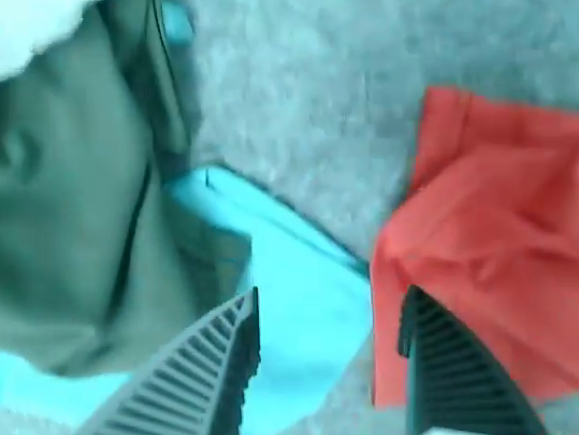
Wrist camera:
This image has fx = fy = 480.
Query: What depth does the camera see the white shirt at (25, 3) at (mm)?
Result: 148 mm
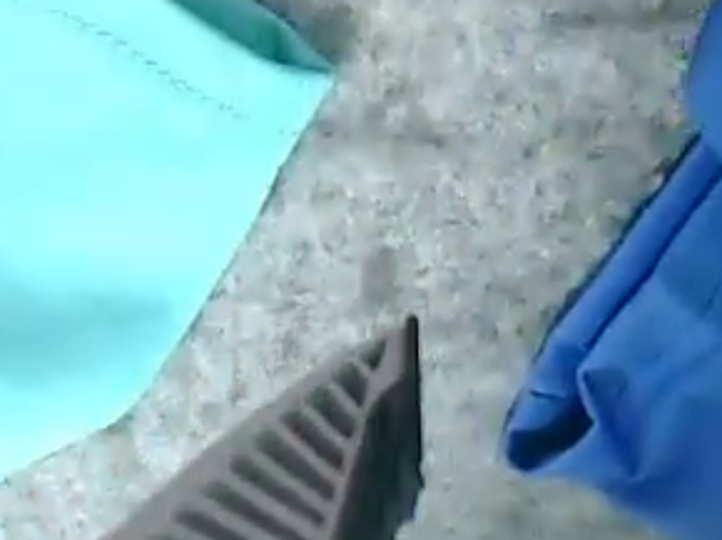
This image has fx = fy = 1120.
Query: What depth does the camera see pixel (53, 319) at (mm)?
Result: 181 mm
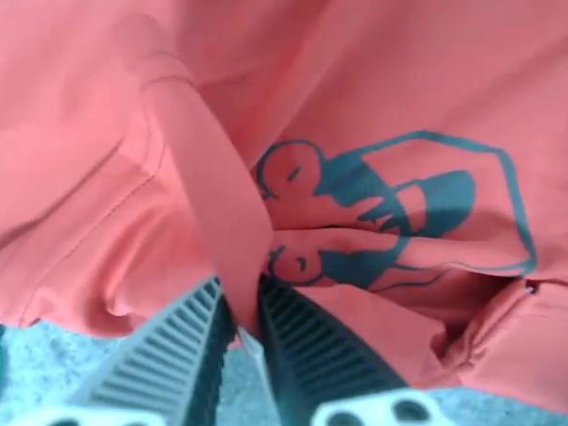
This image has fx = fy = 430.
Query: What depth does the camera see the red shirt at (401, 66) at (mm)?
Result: 157 mm
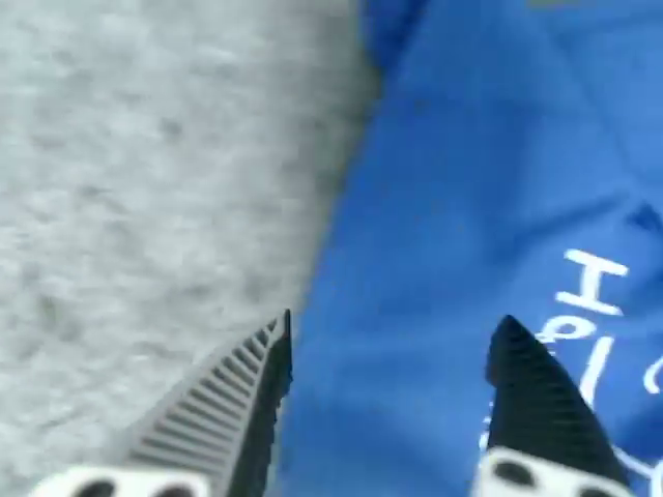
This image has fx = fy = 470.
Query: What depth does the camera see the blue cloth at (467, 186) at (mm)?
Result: 151 mm
